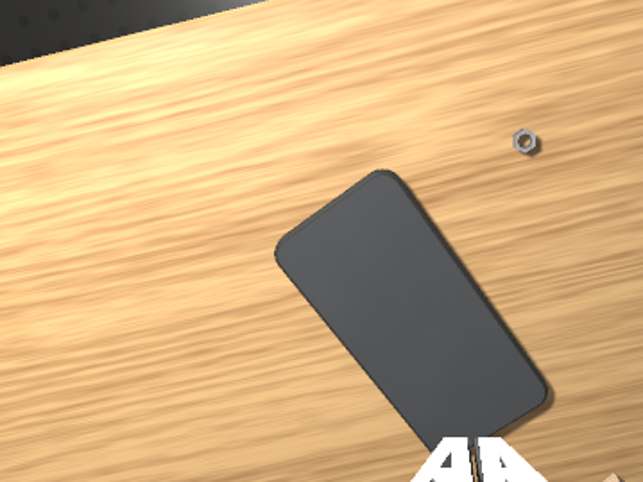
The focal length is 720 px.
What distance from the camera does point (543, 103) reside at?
33.2cm

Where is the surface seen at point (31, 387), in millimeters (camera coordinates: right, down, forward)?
(-152, 79, 398)

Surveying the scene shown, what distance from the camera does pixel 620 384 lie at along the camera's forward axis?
0.366 m

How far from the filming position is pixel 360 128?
0.344m

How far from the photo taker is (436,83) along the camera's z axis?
1.099 feet

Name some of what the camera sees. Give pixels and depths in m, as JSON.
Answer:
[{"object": "nut", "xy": [529, 146], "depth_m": 0.334}, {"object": "phone", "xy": [411, 312], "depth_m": 0.357}]

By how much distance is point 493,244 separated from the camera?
352 mm

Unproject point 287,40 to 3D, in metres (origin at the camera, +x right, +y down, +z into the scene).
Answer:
(-0.014, -0.089, 0.337)

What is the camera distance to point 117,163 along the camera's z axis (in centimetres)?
36.0

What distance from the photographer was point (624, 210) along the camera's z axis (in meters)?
0.341

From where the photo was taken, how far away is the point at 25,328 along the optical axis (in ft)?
1.274
